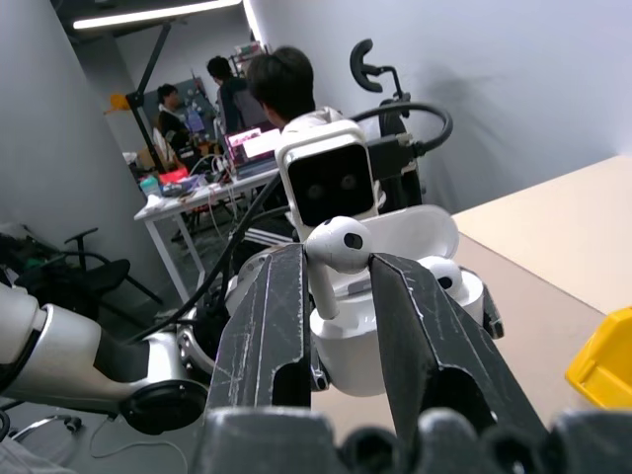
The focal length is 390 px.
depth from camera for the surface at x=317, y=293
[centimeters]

Around 12.1 centimeters.

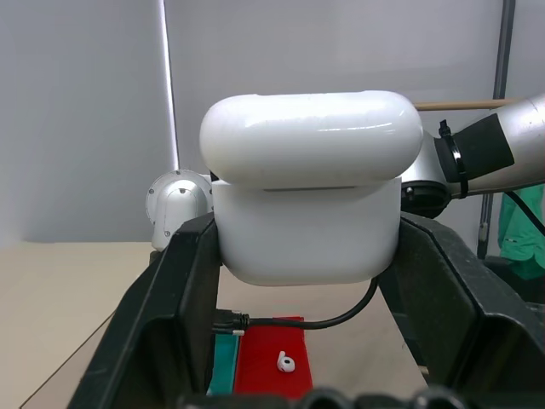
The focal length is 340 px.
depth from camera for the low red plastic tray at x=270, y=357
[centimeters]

Around 33.6 centimeters.

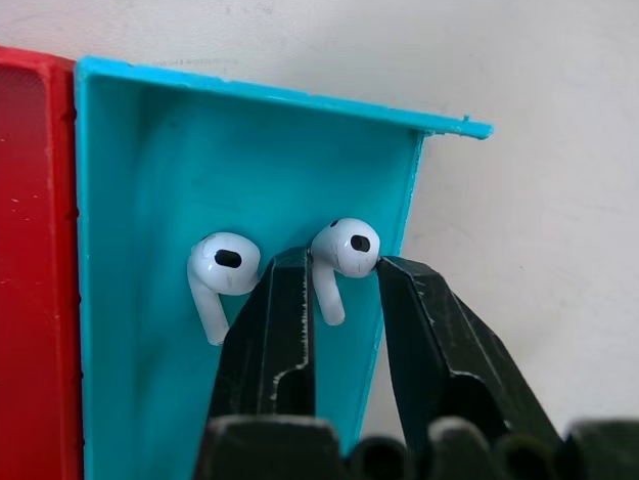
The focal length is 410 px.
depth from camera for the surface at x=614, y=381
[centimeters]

Around 16.5 centimeters.

